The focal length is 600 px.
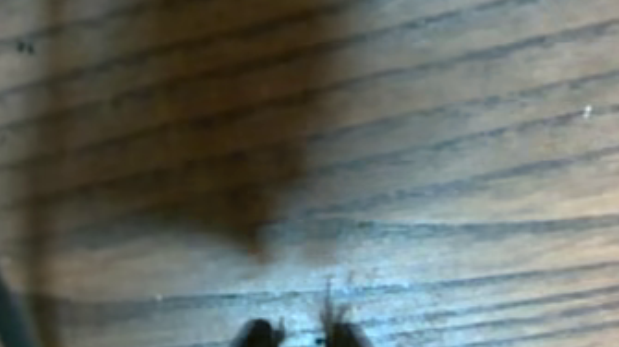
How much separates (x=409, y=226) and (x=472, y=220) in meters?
0.012

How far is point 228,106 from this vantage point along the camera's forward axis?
0.101 metres

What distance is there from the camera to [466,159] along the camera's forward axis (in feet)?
0.349

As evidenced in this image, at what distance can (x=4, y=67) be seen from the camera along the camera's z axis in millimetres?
97

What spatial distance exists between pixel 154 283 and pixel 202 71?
4.1cm

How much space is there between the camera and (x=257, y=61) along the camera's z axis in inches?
3.88

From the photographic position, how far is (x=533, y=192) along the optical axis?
0.109 m

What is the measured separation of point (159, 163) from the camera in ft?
0.340

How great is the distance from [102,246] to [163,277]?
12 millimetres

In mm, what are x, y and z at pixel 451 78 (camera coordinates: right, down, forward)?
(24, -16, 101)

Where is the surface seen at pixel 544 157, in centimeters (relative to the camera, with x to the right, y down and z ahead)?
(4.2, -0.3, 10.7)

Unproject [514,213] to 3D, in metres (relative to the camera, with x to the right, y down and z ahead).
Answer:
(0.037, 0.007, 0.110)

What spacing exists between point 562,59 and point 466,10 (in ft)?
0.063

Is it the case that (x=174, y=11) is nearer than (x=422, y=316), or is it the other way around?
(x=174, y=11)

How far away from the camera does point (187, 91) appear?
10.0cm

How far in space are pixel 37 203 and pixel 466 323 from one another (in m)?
0.083

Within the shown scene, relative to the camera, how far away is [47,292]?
0.365 ft

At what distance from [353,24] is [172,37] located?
30mm

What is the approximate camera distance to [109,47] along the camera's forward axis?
96 millimetres
